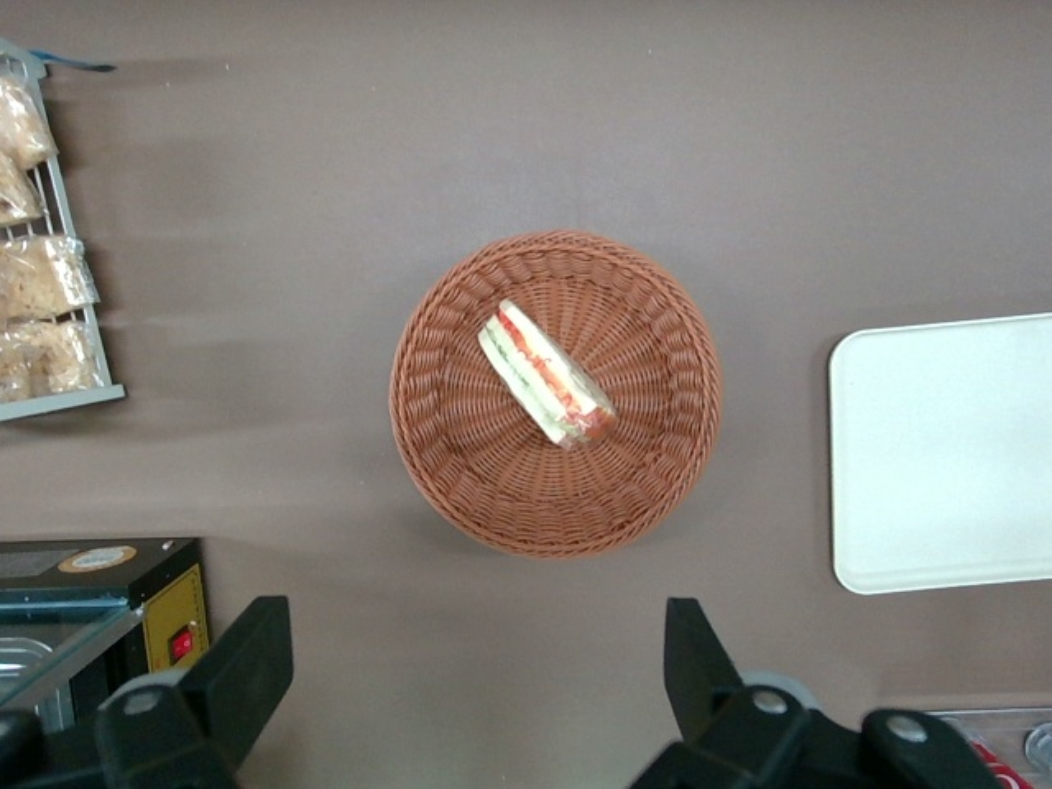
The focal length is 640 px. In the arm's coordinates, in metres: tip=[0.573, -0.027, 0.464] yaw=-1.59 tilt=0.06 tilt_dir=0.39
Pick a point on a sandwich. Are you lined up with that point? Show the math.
Sandwich: pixel (544, 378)
Where the gripper would land: (523, 416)
Error right in the picture ≈ 0.017 m
Error up in the picture ≈ 0.031 m
Picture right, in the arm's axes = (cos(yaw), sin(yaw)) = (cos(-1.59), sin(-1.59)) = (-0.019, -1.000)
Picture up, in the arm's axes = (-sin(yaw), cos(yaw)) = (1.000, -0.019)
Move = error right * picture right + error up * picture up = 0.017 * (-0.019, -1.000) + 0.031 * (1.000, -0.019) = (0.031, -0.018) m
New position = tip + move = (0.573, -0.027) + (0.031, -0.018) = (0.604, -0.045) m
Distance to move = sqrt(0.031^2 + (-0.018)^2) = 0.036 m
Lined up (within 0.02 m)? 0.036 >= 0.02, so no
